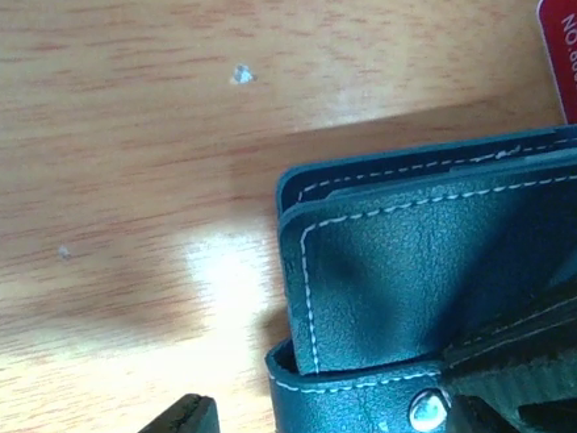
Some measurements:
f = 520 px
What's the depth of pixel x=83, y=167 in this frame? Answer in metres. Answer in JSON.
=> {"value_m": 0.088}
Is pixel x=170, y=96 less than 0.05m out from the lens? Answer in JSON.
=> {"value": false}
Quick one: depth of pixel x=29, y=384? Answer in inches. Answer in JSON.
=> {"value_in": 4.2}
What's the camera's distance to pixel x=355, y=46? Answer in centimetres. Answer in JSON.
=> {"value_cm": 8.8}
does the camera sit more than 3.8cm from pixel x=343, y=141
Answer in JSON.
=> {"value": true}
